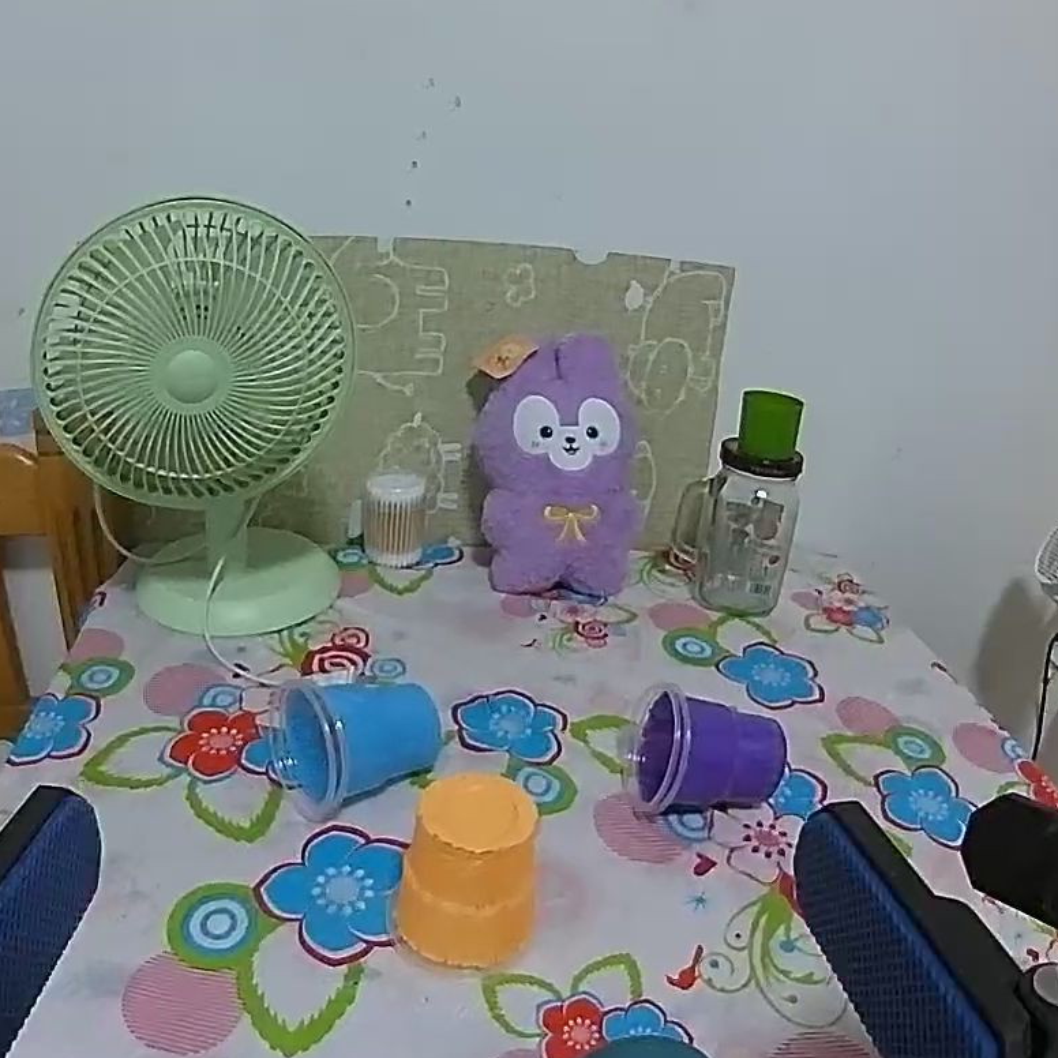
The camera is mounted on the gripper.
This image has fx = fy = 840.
the purple plush toy at <558, 430> estimated length: 21.1 centimeters.
farther from viewpoint the green fan at <195, 325> vs the purple plush toy at <558, 430>: The purple plush toy.
the purple plush toy at <558, 430> width: 12.5 centimeters.
